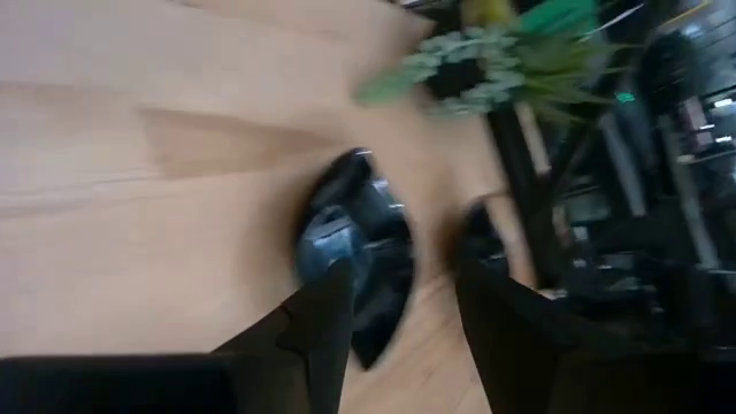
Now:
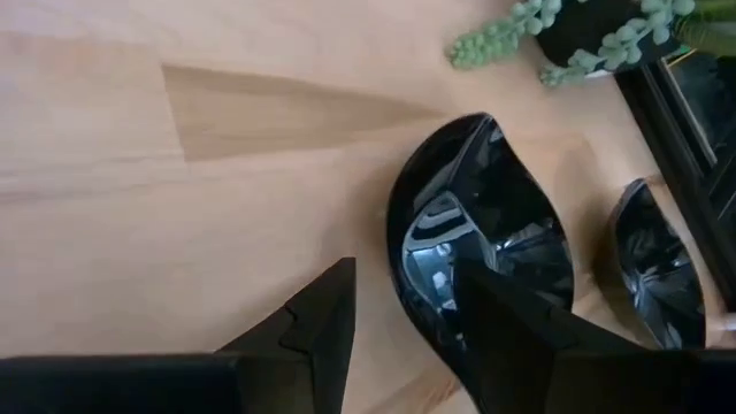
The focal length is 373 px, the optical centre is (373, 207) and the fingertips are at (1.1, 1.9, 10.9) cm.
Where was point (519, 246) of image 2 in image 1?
[384, 246]
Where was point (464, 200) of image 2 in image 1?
[349, 210]
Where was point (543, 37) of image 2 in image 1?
[427, 81]
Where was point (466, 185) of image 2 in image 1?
[351, 200]
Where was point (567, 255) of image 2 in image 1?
[415, 252]
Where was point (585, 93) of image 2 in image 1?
[457, 125]
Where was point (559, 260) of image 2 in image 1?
[409, 255]
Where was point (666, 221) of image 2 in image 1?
[493, 227]
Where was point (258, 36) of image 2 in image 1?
[210, 83]
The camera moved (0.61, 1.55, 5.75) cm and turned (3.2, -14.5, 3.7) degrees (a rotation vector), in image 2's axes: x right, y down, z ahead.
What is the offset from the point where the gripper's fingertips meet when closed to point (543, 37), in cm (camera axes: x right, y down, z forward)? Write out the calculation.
In image 1: (427, 81)
Lens distortion: small
With the camera's turn undone = (427, 81) rotated by (-3.2, 14.5, -3.7) degrees = (519, 90)
Parallax in y = 90 - 37 = 53 px
Pixels from centre = 90 - 207 = -117 px
Depth = (focal length · move down - pixels from centre · move ahead) / parallax = (373 · 1.55 - (-117) · 5.75) / 53 = (578.15 - (-672.75)) / 53 = 1250.9 / 53 = 23.6 cm
Right of the camera ≈ 10.8 cm
Down from the camera ≈ -10.9 cm
From the fingertips = (right, down, depth) - fingertips = (10.8, -10.9, 23.6) - (1.1, 1.9, 10.9) = (9.7, -12.8, 12.7) cm
Between the fingers? no
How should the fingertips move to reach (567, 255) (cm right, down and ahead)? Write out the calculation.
In image 1: (415, 252)
Lens distortion: small
With the camera's turn undone = (415, 252) rotated by (-3.2, 14.5, -3.7) degrees = (520, 271)
Parallax in x = 520 - 567 = -47 px
Pixels from centre = 520 - 373 = 147 px
Depth = (focal length · move right - pixels from centre · move ahead) / parallax = (373 · 0.61 - 147 · 5.75) / (-47) = (227.53 - 845.25) / (-47) = -617.72 / (-47) = 13.1 cm
Right of the camera = (x - centre x) · depth / focal length = (567 - 373) · 13.1 / 373 = 6.8 cm
Down from the camera = (y - centre y) · depth / focal length = (255 - 207) · 13.1 / 373 = 1.7 cm
From the fingertips = (right, down, depth) - fingertips = (6.8, 1.7, 13.1) - (1.1, 1.9, 10.9) = (5.7, -0.2, 2.2) cm
Between the fingers? no
